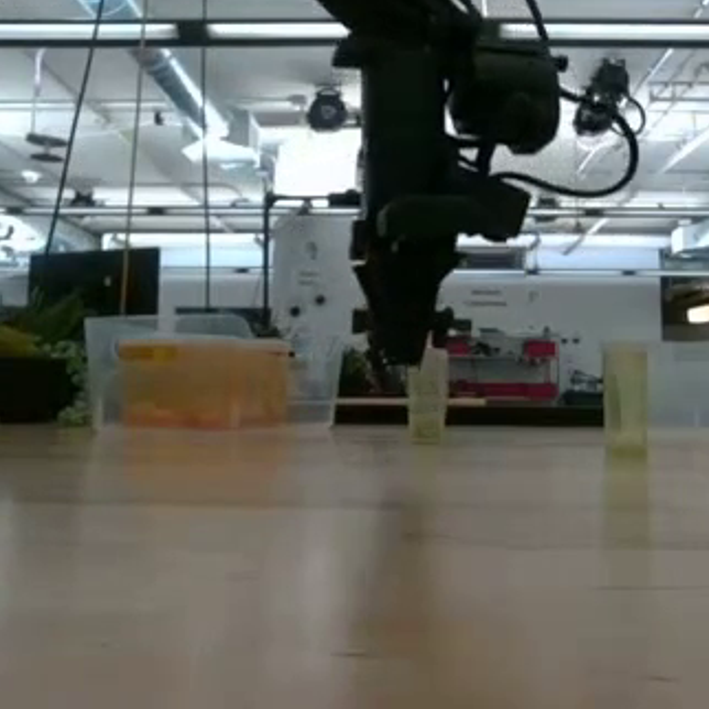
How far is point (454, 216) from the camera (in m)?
0.397
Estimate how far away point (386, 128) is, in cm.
46.2
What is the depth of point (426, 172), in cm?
46.3
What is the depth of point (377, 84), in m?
0.466
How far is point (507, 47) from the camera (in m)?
0.498
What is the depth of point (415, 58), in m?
0.462
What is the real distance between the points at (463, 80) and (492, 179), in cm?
7.0
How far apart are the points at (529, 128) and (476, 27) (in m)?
0.076
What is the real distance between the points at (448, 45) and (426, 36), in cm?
5.1
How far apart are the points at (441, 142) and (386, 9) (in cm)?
9.2
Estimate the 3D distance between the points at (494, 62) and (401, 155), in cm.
9.1
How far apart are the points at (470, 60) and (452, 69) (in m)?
0.021
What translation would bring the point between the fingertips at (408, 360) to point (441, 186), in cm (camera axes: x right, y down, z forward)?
2.2, -11.5, -1.2
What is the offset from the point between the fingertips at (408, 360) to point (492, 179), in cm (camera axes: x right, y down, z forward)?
5.5, -12.0, -1.0
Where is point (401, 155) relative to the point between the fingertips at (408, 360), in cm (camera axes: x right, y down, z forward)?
-0.4, -13.2, -2.5
